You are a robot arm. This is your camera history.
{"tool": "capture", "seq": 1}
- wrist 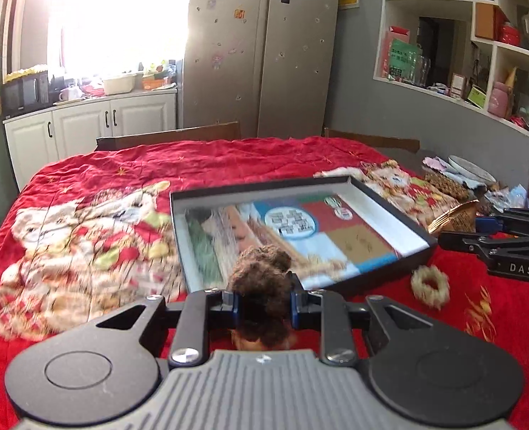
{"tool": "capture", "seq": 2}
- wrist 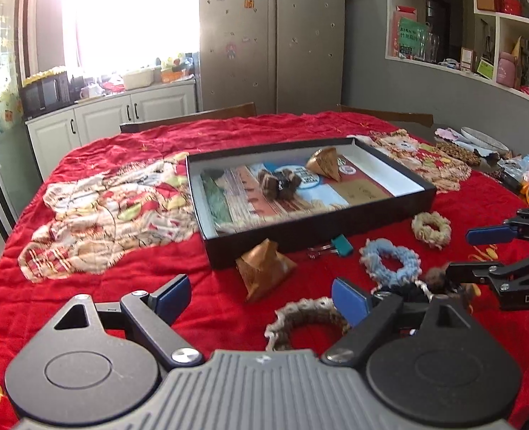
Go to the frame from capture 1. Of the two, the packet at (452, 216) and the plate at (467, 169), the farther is the plate.
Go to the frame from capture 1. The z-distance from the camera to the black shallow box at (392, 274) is 28.9 centimeters.
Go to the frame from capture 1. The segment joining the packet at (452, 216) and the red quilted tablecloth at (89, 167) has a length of 63.4 centimeters.
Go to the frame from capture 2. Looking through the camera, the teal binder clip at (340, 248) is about 27.6 centimeters away.
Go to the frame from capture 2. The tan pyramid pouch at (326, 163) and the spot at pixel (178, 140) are 35.3 centimeters apart.
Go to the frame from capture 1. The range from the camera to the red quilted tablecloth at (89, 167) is 48.1 centimeters.
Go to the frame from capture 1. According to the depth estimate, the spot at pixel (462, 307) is 25.7 centimeters from the camera.
